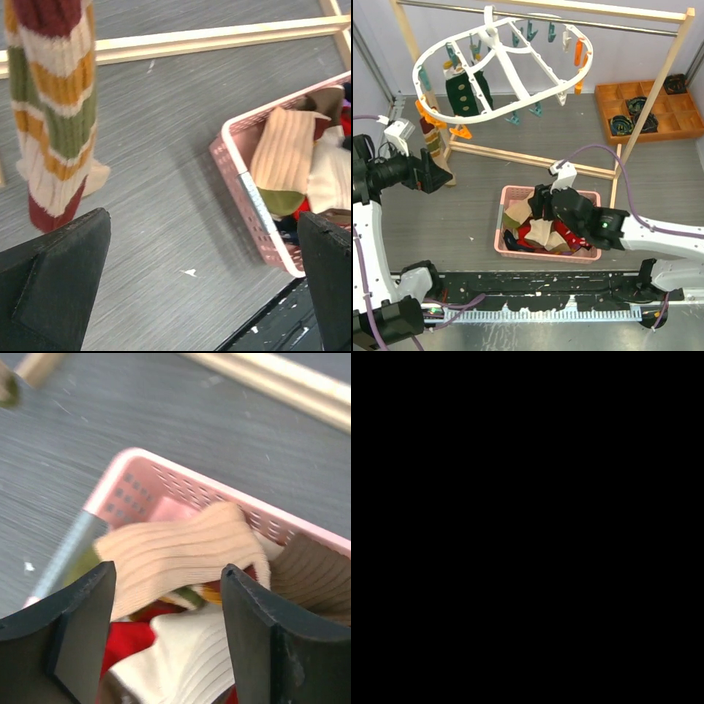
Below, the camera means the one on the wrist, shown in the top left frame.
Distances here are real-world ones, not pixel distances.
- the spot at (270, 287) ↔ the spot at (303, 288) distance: 2.2 in
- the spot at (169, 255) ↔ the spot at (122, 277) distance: 2.5 in
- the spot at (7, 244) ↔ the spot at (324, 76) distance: 21.5 in
